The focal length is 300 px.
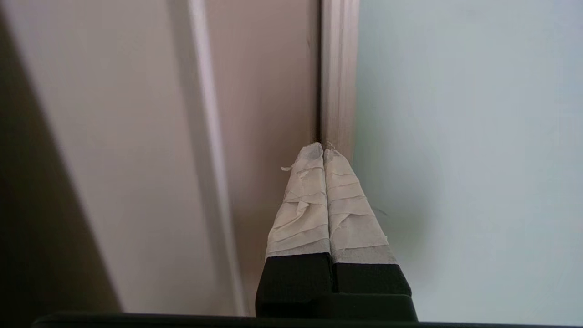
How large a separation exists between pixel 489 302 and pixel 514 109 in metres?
0.143

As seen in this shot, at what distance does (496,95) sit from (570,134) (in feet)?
0.153

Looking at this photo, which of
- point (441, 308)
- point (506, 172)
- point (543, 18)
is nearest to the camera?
point (543, 18)

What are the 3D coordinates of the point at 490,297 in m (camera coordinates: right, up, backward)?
(0.144, -0.093, -0.212)

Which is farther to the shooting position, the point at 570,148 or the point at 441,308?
the point at 441,308

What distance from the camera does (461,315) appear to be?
0.221 m

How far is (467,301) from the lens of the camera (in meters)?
0.215

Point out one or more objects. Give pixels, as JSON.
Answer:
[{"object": "fixed jamb", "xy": [339, 79]}]

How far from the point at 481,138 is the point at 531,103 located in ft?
0.096

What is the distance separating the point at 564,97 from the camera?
153 millimetres

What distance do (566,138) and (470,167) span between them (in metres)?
0.050

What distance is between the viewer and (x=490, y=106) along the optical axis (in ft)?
0.523

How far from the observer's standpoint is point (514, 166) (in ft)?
0.560

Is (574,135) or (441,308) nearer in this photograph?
(574,135)

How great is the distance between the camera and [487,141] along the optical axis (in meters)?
0.167

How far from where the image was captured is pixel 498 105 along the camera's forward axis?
0.159m

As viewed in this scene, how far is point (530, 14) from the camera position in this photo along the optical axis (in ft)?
0.464

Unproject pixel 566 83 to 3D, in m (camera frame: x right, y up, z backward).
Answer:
(0.142, 0.044, -0.150)
